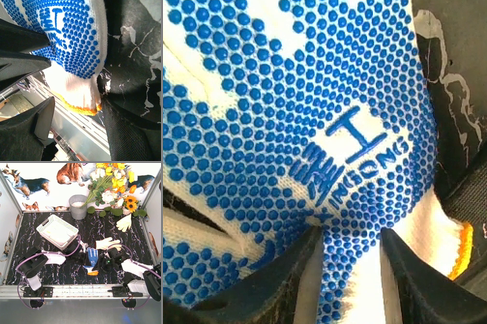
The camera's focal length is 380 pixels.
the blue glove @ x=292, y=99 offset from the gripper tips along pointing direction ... 19 mm
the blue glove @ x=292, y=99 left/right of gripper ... left
